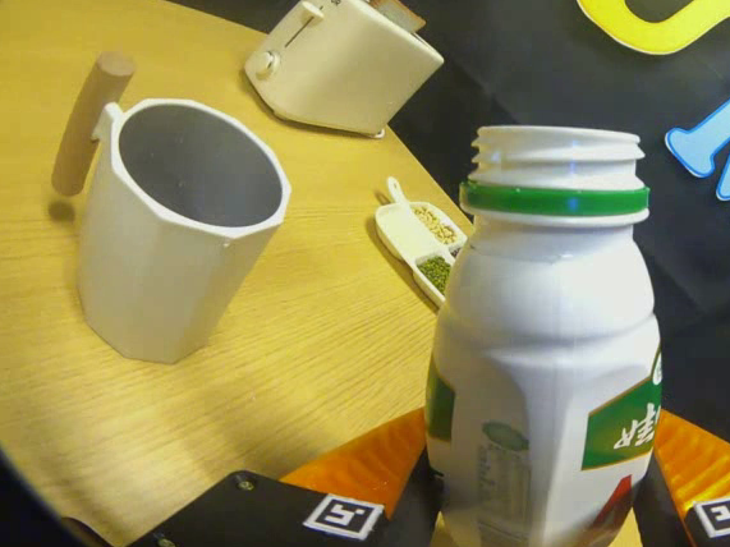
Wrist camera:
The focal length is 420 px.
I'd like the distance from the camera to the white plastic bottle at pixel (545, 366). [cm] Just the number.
6.9
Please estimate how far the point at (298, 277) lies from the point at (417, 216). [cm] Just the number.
22.0
